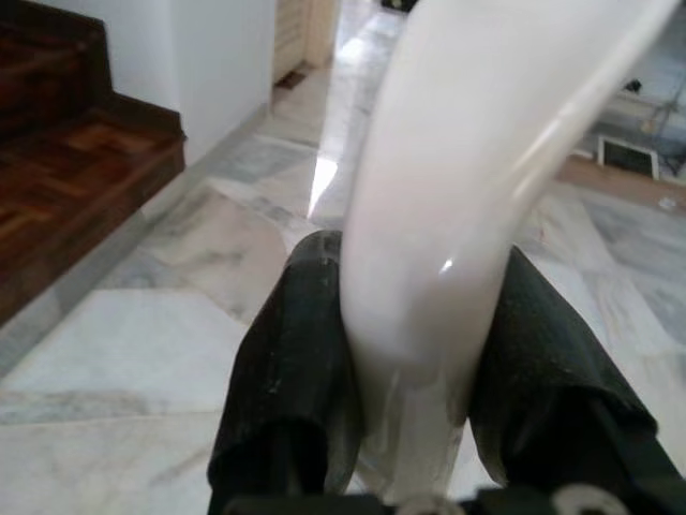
The spot at (189, 432) lies at roughly 78.3 cm from the camera.
The spot at (551, 50) lies at roughly 8.4 cm from the camera.
The spot at (138, 436) lies at roughly 77.0 cm from the camera.
The spot at (566, 56) lies at roughly 8.3 cm from the camera.
